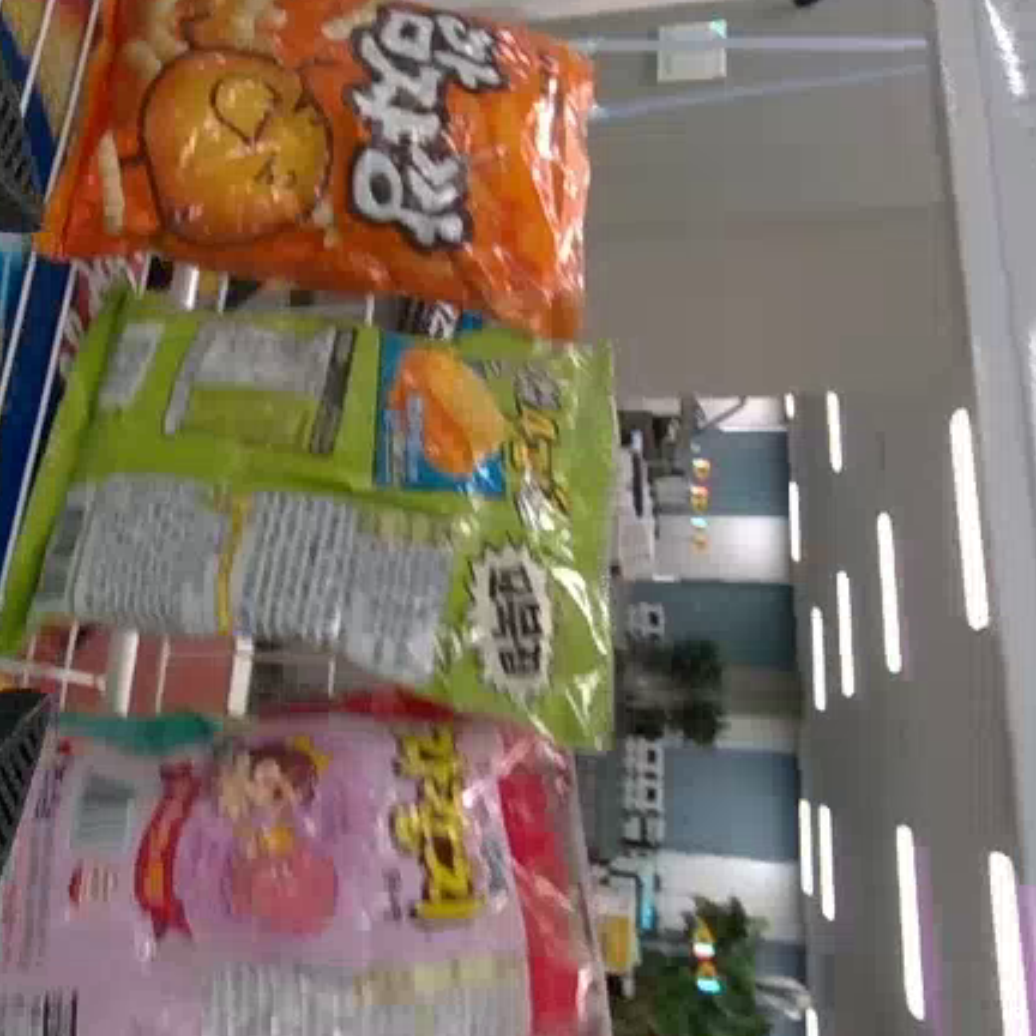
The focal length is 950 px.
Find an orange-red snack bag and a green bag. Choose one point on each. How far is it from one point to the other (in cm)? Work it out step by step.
Orange-red snack bag: at (305, 133), depth ~ 37.5 cm
Green bag: at (387, 500), depth ~ 33.3 cm
Difference in the image plane ~ 14.8 cm
Depth difference = 37.5 - 33.3 = 4.2 cm
Total distance = sqrt(difference in the image plane**2 + depth difference**2) = sqrt(14.8**2 + 4.2**2) = 15.4 cm
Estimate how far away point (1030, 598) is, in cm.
30.6
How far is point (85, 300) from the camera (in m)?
0.410
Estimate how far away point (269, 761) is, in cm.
31.0
